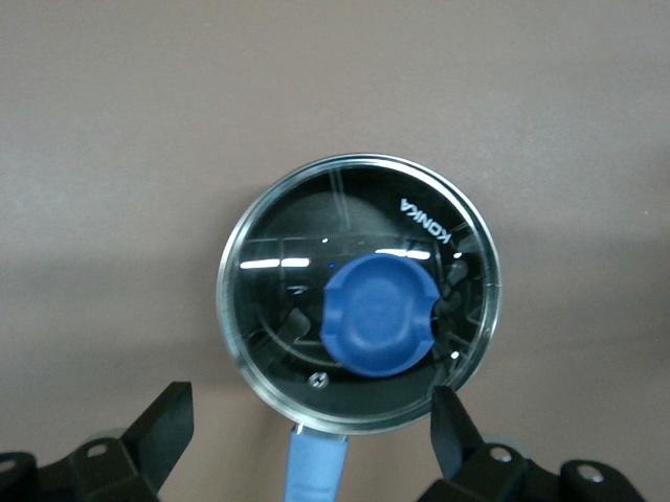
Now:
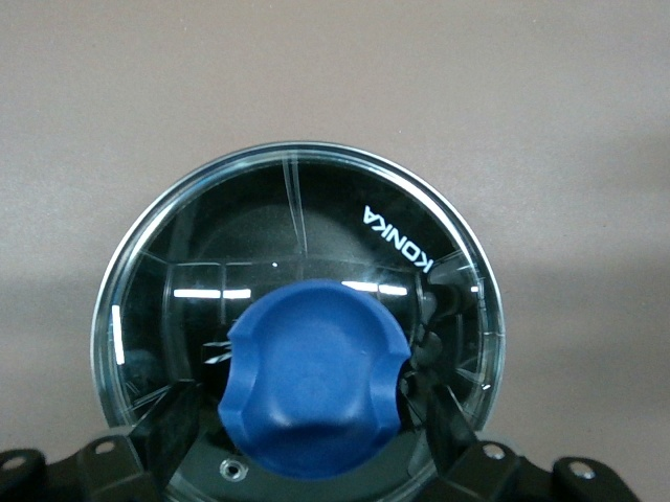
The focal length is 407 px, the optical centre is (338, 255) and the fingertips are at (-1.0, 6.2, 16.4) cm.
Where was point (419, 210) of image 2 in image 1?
[439, 199]
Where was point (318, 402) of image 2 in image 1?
[382, 329]
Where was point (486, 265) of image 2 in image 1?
[487, 236]
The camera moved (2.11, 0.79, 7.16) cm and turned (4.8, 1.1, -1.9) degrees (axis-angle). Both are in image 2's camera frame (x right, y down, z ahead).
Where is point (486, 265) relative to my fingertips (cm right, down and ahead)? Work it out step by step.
Match in image 1: (487, 236)
Lens distortion: small
Without the rotation = (487, 236) rotated by (-4.8, -1.1, 1.9) degrees = (478, 275)
Disparity in y = 275 - 265 = 10 px
Pixels from centre = 275 - 255 = 20 px
Depth = (focal length * move down - pixels from centre * move ahead) / disparity = (407 * 0.79 - 20 * 7.16) / 10 = (321.53 - 143.2) / 10 = 178.33 / 10 = 17.8 cm
Right of the camera = (x - centre x) * depth / focal length = (486 - 338) * 17.8 / 407 = 6.5 cm
Down from the camera = (y - centre y) * depth / focal length = (265 - 255) * 17.8 / 407 = 0.4 cm
From the fingertips = (right, down, depth) - fingertips = (6.5, 0.4, 17.8) - (-1.0, 6.2, 16.4) = (7.5, -5.8, 1.4) cm
If I closed now, would that point be between the fingertips? no
